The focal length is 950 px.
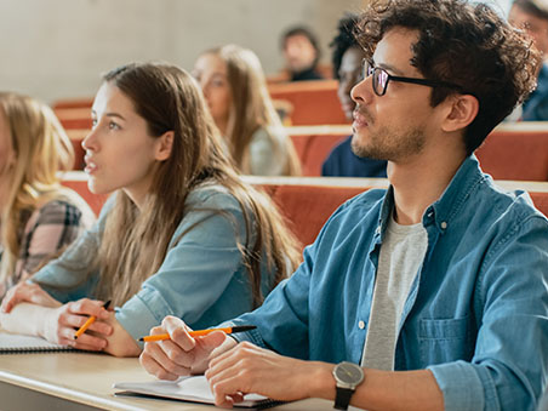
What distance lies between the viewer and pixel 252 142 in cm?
346

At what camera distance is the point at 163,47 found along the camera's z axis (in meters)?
7.61

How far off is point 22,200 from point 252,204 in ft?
2.61

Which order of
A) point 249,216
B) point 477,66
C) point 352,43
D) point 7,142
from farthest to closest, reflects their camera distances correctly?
point 352,43 → point 7,142 → point 249,216 → point 477,66

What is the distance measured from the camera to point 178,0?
25.1ft

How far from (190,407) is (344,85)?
1991 mm

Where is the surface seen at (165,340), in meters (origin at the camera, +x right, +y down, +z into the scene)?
(-0.16, 0.20, 1.42)

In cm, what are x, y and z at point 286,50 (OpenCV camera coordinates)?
(9, -114, 698)

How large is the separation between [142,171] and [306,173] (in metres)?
1.64

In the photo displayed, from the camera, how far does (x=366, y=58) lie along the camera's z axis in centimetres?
149

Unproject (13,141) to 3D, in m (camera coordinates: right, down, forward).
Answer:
(-0.69, -0.17, 2.53)

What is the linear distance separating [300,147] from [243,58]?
1.32 ft

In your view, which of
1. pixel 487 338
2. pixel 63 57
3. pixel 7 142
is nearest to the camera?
pixel 487 338

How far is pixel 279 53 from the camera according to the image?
839 cm

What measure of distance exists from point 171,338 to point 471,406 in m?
0.47

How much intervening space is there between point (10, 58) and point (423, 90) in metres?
5.90

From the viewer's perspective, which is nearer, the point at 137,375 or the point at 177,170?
the point at 137,375

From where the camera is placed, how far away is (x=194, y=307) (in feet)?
5.87

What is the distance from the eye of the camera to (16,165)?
8.21 ft

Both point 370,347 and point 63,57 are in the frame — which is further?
point 63,57

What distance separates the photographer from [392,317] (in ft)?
4.63

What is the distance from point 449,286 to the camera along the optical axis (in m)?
1.31

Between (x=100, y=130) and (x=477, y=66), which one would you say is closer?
(x=477, y=66)
